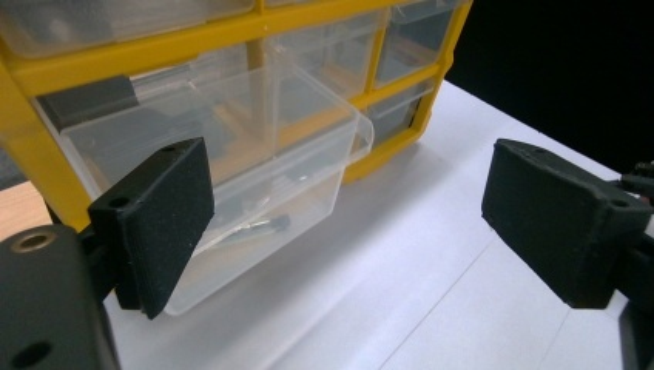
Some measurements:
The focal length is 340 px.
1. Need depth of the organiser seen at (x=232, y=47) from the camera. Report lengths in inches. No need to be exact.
8
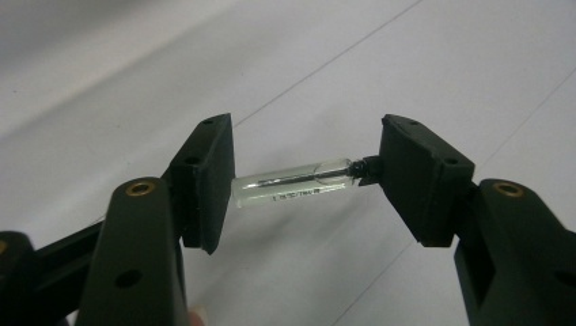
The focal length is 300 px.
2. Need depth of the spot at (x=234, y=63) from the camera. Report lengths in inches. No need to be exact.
6
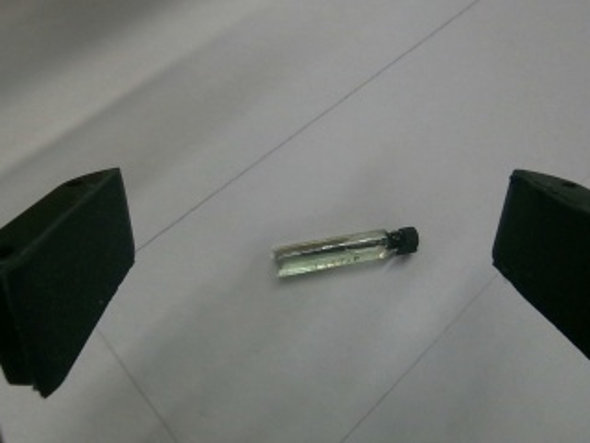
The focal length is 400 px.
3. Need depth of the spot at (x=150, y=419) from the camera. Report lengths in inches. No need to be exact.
5
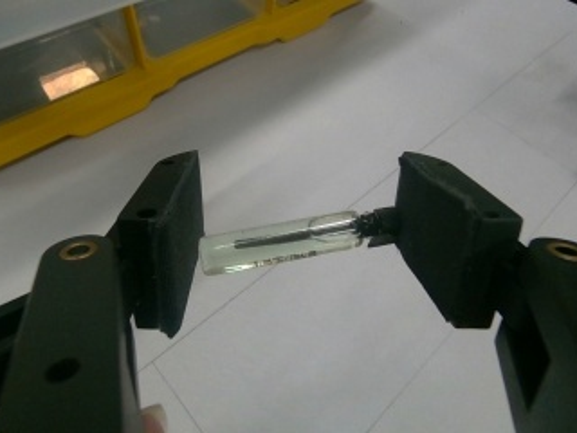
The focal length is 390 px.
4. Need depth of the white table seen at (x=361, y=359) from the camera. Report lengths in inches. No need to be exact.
8
